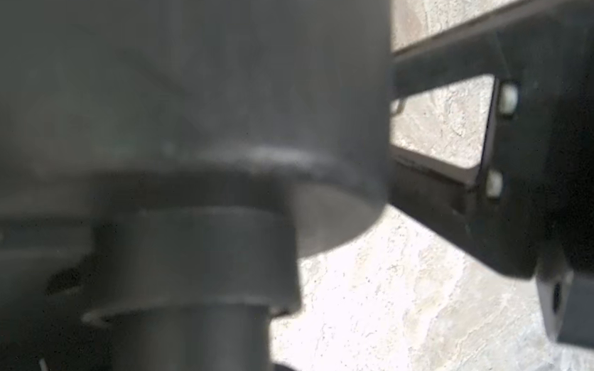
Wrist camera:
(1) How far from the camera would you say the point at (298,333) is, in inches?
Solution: 11.8 in
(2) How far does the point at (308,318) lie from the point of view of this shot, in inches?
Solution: 12.1 in
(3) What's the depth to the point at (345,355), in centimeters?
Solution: 31.2 cm
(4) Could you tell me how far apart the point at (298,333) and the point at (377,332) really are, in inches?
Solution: 2.2 in
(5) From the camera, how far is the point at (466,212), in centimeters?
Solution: 15.6 cm
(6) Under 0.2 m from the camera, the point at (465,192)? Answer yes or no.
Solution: yes
